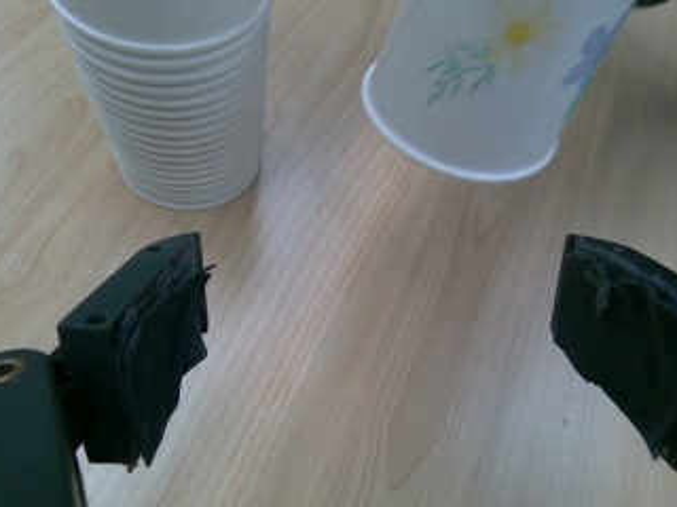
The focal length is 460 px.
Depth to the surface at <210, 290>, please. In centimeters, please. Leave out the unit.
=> 20.5
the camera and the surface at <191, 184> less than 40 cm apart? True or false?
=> True.
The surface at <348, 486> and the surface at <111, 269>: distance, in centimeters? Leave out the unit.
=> 13.6
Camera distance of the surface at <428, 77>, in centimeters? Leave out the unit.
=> 13.1
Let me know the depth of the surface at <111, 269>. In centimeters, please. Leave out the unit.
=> 20.2
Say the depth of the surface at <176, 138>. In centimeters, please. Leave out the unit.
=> 17.5
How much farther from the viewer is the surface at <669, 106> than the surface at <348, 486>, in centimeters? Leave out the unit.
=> 14.0
